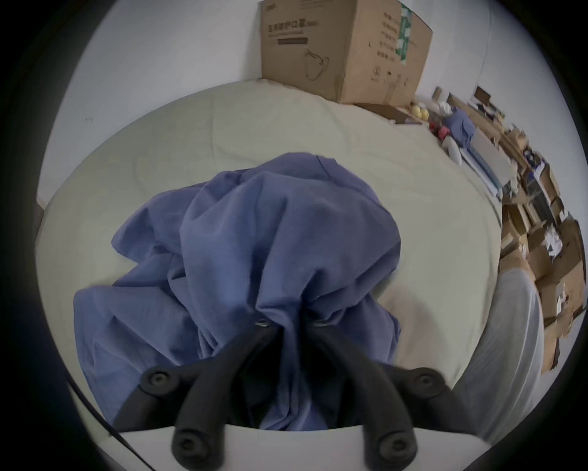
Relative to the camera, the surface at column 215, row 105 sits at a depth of 14.9 inches.
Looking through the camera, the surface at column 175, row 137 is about 11.1 inches away.
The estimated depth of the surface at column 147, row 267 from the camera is 5.0 inches.
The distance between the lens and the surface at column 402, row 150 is 11.9 inches.
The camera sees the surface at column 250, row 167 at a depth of 8.9 inches.
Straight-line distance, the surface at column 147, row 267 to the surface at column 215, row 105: 19.2 inches.
